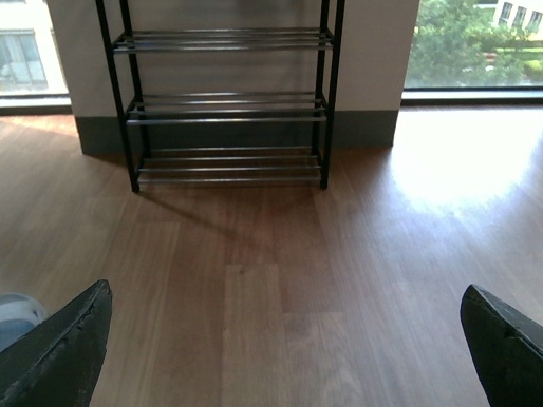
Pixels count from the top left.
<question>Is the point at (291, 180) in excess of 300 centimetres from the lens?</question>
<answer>no</answer>
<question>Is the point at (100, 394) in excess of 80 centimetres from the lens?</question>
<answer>no</answer>
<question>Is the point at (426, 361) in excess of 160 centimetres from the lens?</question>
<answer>no</answer>
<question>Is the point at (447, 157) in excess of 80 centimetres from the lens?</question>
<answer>yes</answer>
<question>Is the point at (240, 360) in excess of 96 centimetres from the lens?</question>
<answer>no</answer>
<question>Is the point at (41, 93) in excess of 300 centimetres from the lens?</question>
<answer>no</answer>
